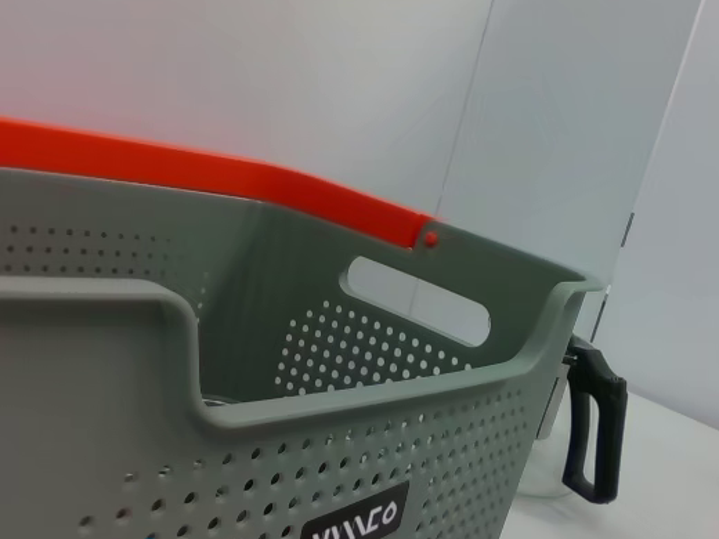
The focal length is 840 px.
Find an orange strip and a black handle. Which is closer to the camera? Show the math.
Orange strip: pixel (38, 147), depth ≈ 42.5 cm
Black handle: pixel (591, 377), depth ≈ 60.0 cm
Compare the depths: 42.5 < 60.0
Closer to the camera: orange strip
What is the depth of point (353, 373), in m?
0.526
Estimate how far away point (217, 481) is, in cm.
23.9
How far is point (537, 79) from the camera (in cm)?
76.9
